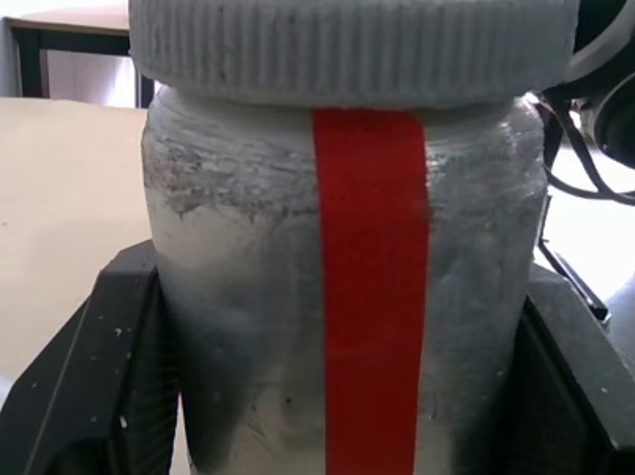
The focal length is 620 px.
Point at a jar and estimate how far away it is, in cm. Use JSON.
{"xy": [240, 418], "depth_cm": 7.1}
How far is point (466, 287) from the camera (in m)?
0.063
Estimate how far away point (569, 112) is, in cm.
28.9
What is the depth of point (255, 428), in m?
0.071
